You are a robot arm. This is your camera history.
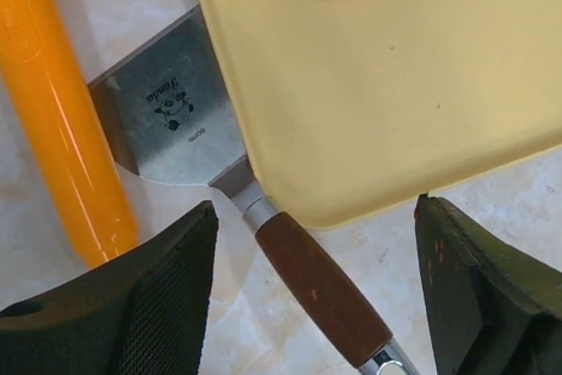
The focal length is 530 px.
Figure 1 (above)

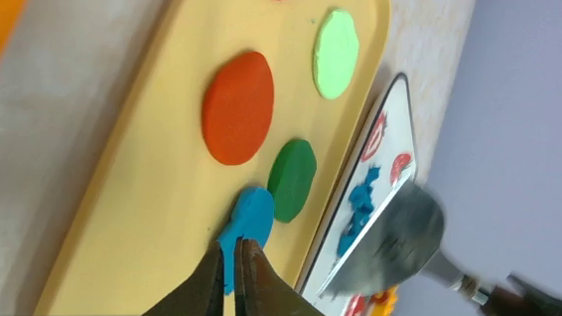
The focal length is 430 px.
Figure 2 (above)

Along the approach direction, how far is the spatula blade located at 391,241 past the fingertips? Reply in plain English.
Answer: The approach-axis offset between the TCP and the spatula blade located at 391,241 is 2.7 inches.
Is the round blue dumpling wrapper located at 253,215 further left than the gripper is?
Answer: No.
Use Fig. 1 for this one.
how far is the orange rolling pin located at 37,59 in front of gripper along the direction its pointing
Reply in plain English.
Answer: The forward distance from the fingertips along the tool axis to the orange rolling pin located at 37,59 is 3.7 inches.
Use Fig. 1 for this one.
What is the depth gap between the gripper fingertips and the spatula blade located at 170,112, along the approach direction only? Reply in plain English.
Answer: The axial distance from the jaws to the spatula blade located at 170,112 is 4.2 inches.
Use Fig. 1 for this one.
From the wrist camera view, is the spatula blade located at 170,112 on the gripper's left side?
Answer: Yes.
